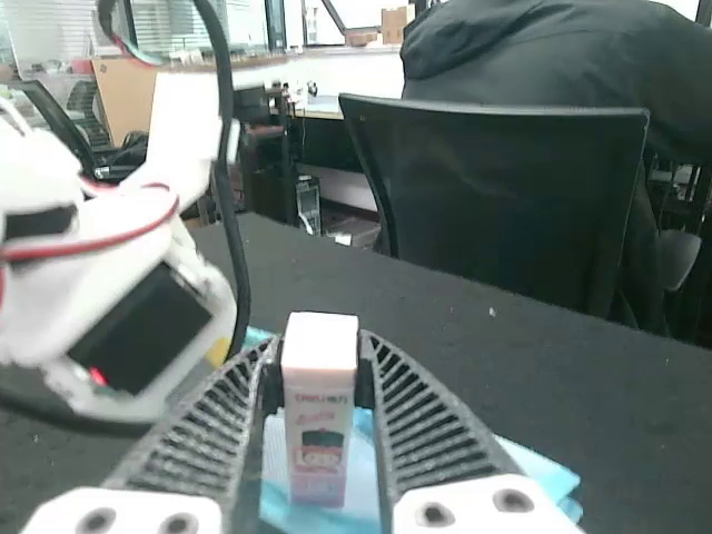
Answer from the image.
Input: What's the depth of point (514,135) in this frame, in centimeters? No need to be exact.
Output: 59 centimeters
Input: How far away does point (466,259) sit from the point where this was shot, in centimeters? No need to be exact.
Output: 71 centimeters
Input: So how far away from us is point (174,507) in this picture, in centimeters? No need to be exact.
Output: 7 centimeters
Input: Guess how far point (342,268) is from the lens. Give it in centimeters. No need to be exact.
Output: 53 centimeters
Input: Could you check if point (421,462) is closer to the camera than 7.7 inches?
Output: yes
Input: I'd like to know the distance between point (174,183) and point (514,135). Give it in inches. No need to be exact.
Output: 21 inches
